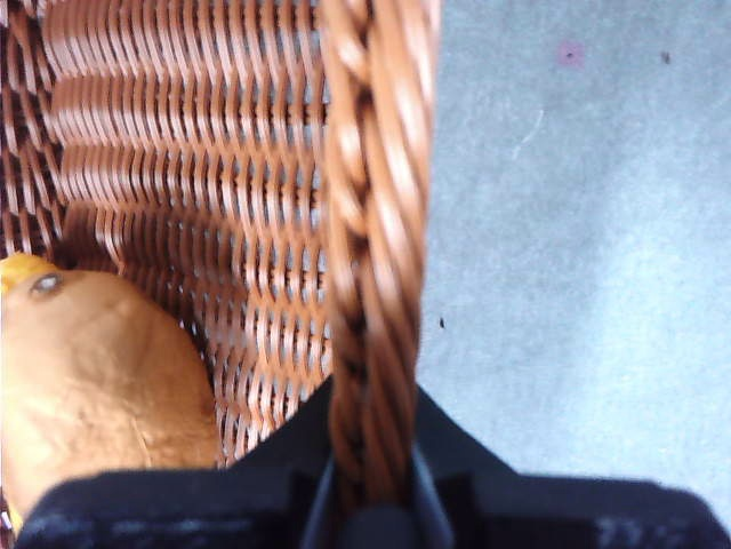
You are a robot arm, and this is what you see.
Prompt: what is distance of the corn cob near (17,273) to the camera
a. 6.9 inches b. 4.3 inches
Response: a

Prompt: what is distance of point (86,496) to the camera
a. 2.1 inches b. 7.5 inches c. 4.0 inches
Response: a

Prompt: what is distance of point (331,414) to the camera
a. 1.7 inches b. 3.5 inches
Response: b

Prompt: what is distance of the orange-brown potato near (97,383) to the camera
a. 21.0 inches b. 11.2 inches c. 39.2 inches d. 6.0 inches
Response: d

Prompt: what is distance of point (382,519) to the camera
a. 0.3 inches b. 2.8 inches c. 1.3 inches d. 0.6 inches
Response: b

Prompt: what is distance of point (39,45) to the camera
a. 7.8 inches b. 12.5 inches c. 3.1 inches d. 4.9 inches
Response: a

